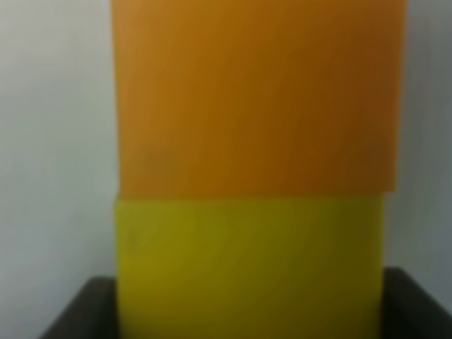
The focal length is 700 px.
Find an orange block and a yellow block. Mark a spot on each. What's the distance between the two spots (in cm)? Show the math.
Orange block: pixel (257, 15), depth: about 11.0 cm
Yellow block: pixel (250, 296), depth: about 11.9 cm
Gap in the image plane: about 4.6 cm
Depth gap = 11.9 - 11.0 = 0.9 cm
Total distance = sqrt(gap in the image plane^2 + depth gap^2) = sqrt(4.6^2 + 0.9^2) = 4.7 cm
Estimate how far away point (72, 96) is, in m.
0.14
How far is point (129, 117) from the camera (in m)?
0.11
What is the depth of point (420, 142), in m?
0.14
